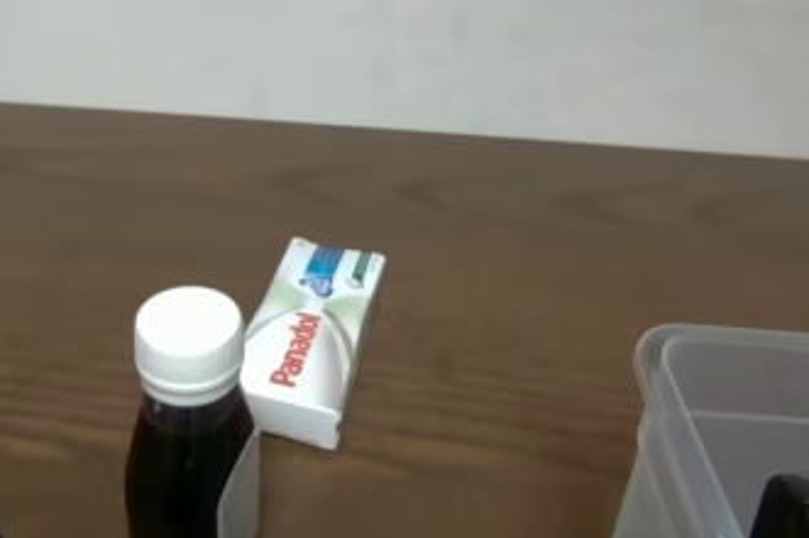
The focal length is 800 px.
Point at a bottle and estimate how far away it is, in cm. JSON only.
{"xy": [191, 470], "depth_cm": 22.3}
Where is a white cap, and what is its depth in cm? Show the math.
Pixel: (186, 321)
Edges: (189, 287), (189, 404)
Apparent size = 404 - 287 = 117 px
Actual size ≈ 3.3 cm
Distance = focal length · actual size / apparent size = 800 · 3.3 / 117 = 22.6 cm
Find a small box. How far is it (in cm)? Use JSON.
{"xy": [306, 333], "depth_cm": 34.9}
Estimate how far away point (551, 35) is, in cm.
57.6
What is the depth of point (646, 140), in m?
0.620
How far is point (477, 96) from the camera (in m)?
0.602
